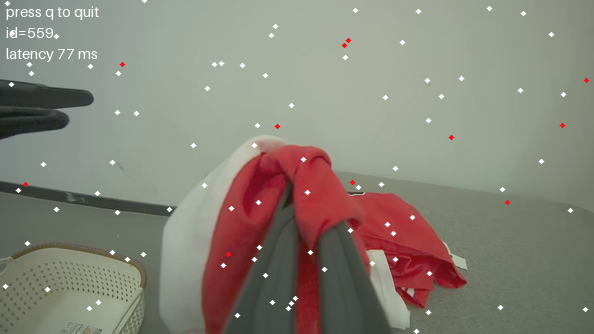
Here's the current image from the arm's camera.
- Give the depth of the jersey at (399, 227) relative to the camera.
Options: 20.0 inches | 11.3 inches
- 11.3 inches
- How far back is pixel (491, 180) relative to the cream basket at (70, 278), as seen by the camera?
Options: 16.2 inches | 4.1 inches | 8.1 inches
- 8.1 inches
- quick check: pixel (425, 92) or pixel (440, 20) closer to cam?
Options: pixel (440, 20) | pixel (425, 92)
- pixel (440, 20)
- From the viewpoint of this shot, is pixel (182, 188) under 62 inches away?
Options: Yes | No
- Yes
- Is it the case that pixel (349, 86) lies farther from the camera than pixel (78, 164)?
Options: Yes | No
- No
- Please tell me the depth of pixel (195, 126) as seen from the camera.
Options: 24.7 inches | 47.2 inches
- 24.7 inches
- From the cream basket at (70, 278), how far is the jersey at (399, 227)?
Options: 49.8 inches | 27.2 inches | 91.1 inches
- 27.2 inches
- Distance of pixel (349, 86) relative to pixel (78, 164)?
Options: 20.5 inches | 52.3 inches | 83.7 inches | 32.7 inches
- 32.7 inches
